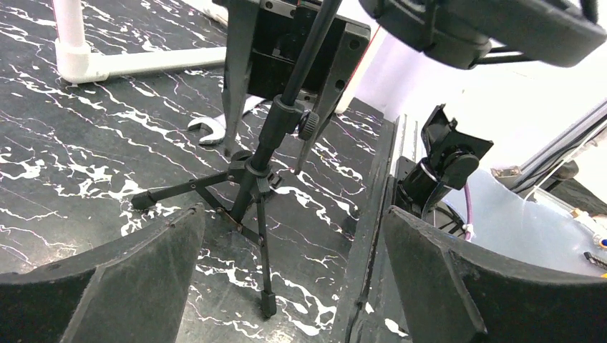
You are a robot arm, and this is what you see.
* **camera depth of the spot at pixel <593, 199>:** 230.0 cm.
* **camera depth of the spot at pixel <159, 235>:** 10.2 cm.
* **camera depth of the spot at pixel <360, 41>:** 22.9 cm.
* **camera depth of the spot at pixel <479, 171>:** 68.6 cm.
